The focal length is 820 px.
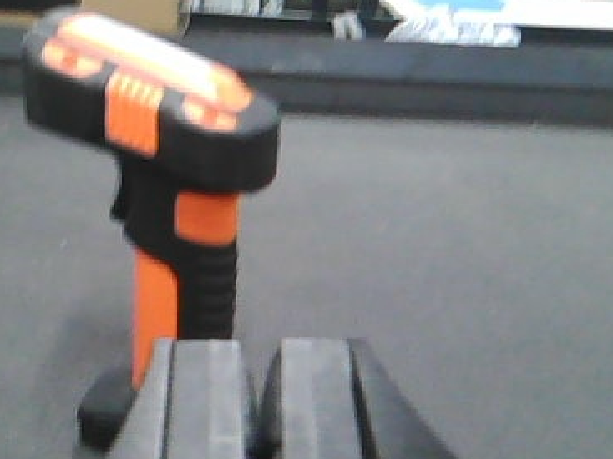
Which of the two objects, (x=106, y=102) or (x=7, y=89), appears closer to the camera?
(x=106, y=102)

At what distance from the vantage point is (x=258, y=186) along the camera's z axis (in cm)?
32.0

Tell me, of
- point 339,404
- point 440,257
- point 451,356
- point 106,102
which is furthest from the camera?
point 440,257

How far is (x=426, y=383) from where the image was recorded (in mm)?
448

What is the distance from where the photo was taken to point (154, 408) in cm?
10.2

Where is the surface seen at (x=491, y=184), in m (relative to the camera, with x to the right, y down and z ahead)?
(0.170, -0.042, 0.765)

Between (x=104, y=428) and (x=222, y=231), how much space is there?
109mm

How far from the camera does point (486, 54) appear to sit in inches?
38.45

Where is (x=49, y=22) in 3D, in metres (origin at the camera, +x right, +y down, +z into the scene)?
(-0.101, -0.082, 0.317)

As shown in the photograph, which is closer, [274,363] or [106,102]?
[274,363]

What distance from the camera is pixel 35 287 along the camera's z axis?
1.686 ft

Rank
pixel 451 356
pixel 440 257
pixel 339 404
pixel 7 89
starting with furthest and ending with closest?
pixel 7 89 → pixel 440 257 → pixel 451 356 → pixel 339 404

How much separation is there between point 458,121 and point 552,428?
59.3cm

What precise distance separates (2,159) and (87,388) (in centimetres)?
38.7

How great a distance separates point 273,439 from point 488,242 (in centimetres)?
55.7

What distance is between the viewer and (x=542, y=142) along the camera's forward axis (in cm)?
90.2

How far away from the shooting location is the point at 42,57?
0.996ft

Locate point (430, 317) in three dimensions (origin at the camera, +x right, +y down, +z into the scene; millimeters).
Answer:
(76, 54, 517)

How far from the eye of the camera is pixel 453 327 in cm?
50.8

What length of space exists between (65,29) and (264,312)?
24.1 cm

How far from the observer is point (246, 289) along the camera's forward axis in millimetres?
535

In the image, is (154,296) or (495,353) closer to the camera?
(154,296)

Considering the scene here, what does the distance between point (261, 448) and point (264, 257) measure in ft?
1.595
